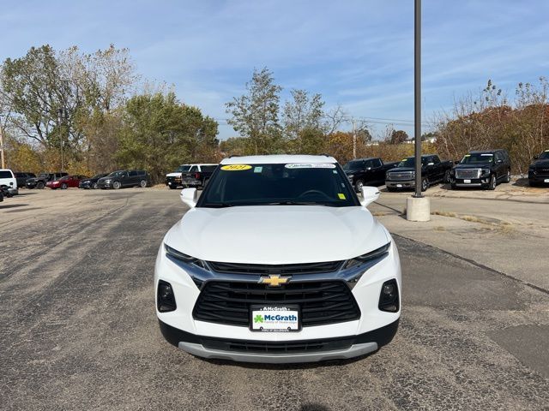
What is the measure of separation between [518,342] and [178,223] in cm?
321

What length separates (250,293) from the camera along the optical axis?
2.88 meters

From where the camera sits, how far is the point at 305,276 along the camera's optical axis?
9.43 feet

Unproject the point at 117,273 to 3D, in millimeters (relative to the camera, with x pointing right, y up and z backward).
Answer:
(-2371, -1027, -6594)

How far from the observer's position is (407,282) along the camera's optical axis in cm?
583

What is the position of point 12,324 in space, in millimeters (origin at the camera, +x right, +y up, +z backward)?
(-2720, -1233, -4543)

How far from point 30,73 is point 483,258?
215ft

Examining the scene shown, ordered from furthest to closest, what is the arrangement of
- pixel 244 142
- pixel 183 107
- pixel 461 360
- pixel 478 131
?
pixel 183 107 > pixel 244 142 > pixel 478 131 > pixel 461 360

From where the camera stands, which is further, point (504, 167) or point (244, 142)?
point (244, 142)

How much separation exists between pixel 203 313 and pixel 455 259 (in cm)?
546

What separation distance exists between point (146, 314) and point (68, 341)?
0.85 meters

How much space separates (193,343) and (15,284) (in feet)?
14.3

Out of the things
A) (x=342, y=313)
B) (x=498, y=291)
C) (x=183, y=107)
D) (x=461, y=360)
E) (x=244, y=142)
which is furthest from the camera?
(x=183, y=107)

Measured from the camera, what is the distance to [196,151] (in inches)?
1946

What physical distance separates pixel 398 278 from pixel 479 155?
2150 cm

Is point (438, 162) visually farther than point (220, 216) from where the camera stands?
Yes

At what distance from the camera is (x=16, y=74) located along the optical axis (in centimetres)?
5869

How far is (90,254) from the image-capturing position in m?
8.12

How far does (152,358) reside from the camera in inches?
145

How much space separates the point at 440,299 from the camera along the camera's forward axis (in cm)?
514

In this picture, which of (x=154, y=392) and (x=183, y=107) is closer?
(x=154, y=392)

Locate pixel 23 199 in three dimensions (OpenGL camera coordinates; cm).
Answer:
(-1504, 33, -2623)

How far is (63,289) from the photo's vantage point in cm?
579
